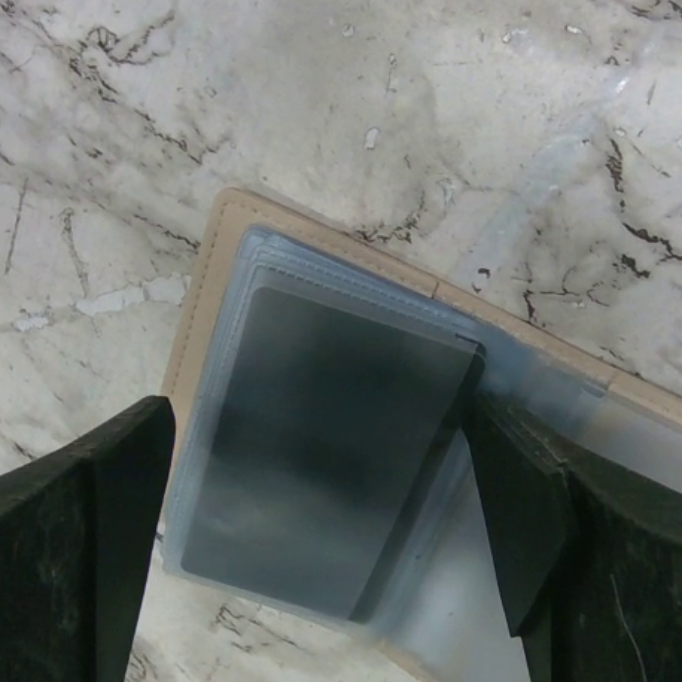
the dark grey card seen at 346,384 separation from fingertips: 0.011m
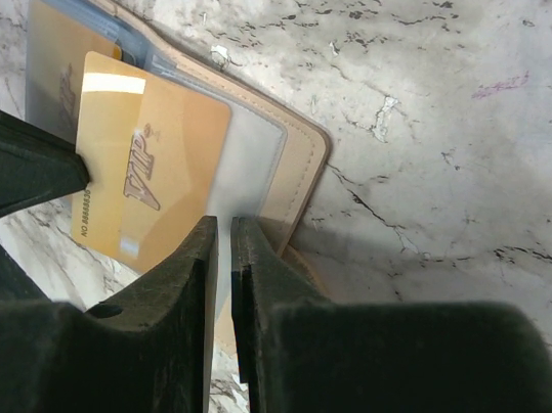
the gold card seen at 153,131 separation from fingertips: 0.042m
